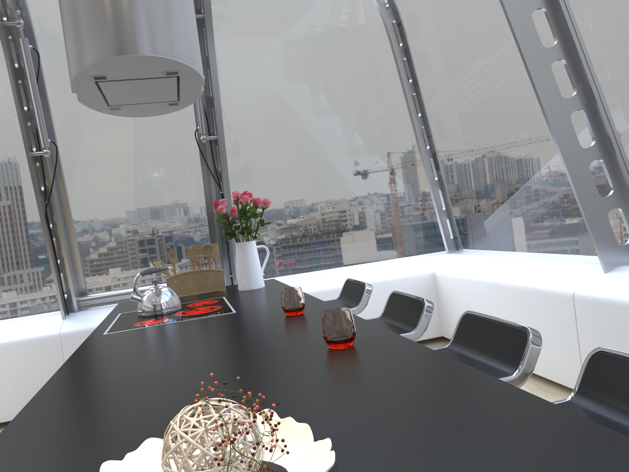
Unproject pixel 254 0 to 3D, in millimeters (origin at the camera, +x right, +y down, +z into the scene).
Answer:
(-460, -1811, 4188)

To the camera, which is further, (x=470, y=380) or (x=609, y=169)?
(x=609, y=169)

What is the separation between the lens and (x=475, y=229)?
491 cm

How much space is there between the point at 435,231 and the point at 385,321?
305 centimetres

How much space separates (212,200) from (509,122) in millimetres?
2351

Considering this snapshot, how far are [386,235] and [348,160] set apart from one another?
2.71 ft

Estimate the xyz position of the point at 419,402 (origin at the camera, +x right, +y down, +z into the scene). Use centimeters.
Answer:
(20, 31, 102)

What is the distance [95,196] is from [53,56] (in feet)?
3.53

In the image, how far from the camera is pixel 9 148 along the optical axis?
409 centimetres

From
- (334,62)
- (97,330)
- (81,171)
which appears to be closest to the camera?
(97,330)

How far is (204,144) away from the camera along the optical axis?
175 inches

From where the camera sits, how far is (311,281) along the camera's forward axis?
4699 mm

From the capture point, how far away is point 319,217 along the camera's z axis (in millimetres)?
4911

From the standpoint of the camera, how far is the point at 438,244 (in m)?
5.32

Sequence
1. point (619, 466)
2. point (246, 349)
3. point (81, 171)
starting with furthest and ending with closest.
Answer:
1. point (81, 171)
2. point (246, 349)
3. point (619, 466)

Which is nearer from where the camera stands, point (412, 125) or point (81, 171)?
point (81, 171)

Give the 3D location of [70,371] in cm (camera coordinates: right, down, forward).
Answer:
(-75, 42, 168)

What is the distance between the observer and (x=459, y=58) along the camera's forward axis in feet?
13.2

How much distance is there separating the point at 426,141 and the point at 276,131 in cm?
137

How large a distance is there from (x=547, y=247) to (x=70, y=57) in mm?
3339

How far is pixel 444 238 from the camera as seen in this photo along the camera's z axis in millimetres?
5057

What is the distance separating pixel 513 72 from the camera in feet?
11.6

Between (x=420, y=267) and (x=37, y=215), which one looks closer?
(x=37, y=215)
